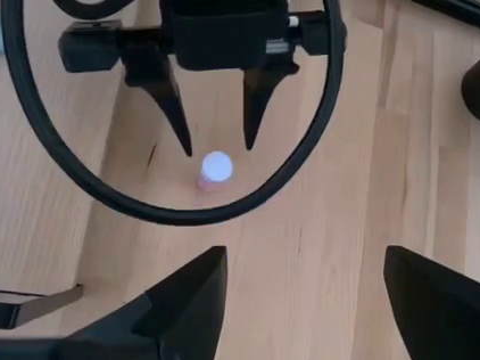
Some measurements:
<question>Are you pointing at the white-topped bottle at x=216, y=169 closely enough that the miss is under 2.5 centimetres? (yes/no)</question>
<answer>No</answer>
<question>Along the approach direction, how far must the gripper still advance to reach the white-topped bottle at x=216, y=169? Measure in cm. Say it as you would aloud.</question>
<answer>Twenty-one centimetres</answer>
